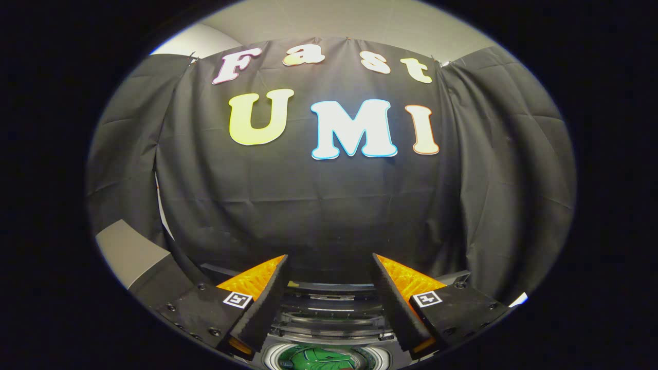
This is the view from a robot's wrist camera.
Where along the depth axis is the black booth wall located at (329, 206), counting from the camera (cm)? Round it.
71 centimetres
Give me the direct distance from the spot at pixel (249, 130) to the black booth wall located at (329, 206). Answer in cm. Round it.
55 centimetres
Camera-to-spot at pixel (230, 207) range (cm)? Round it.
69 centimetres
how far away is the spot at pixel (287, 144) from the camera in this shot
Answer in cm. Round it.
69 centimetres
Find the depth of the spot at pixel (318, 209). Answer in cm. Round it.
71 centimetres
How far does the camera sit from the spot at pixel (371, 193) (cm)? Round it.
71 centimetres
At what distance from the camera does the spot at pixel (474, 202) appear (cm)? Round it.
56 centimetres
